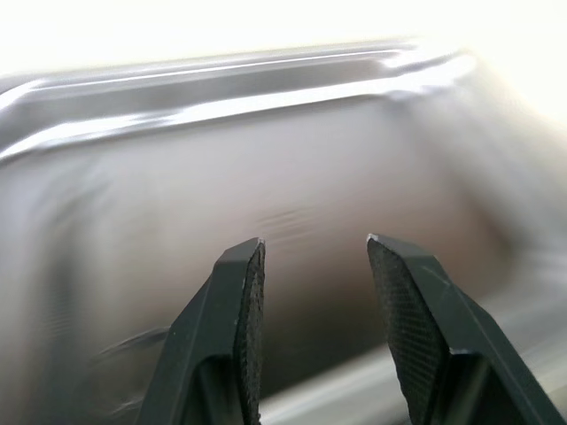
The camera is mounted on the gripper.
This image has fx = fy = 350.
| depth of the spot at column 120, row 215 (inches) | 7.7 |
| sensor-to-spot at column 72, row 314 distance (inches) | 6.2 |
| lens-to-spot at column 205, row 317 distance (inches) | 2.5 |
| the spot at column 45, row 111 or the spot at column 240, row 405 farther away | spot at column 45, row 111 |
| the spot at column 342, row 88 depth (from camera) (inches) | 11.2 |
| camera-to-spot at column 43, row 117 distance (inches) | 8.0 |
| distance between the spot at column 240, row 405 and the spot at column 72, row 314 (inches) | 5.2 |
